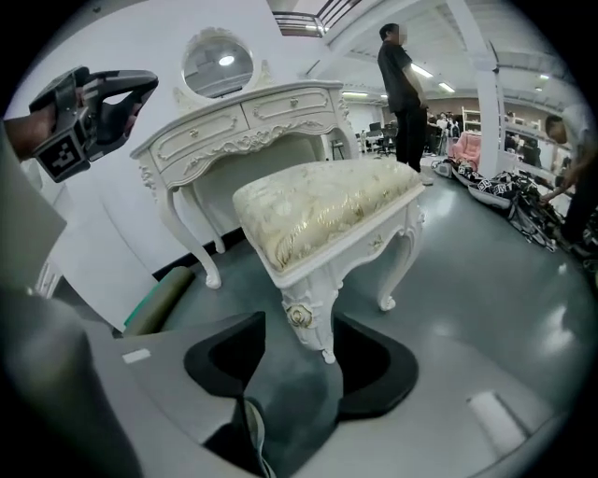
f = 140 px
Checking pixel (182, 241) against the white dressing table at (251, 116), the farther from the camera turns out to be pixel (182, 241).
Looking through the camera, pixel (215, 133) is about 16.1 in away.
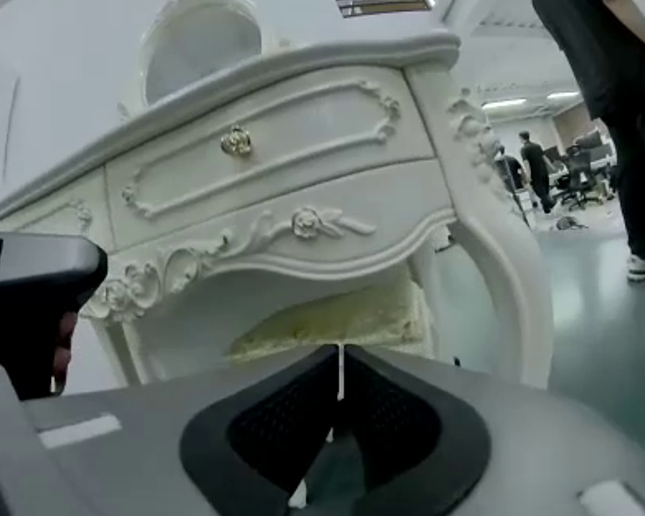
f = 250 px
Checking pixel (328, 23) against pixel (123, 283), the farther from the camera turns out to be pixel (328, 23).
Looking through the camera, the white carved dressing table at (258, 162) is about 9.1 in away.
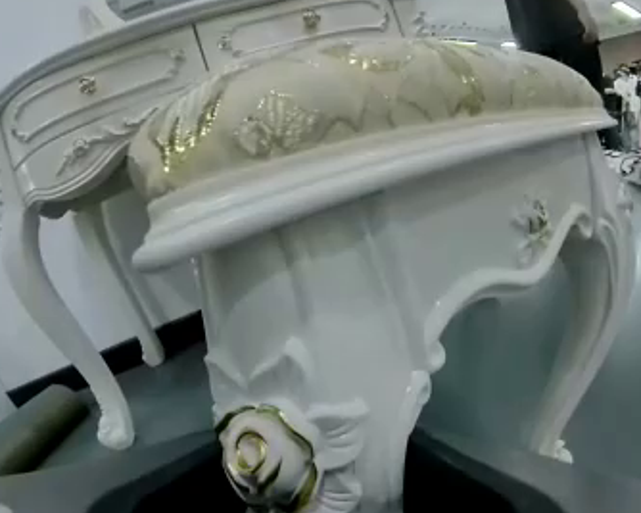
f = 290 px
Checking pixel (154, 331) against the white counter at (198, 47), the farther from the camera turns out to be pixel (154, 331).
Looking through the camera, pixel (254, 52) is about 17.9 in away.
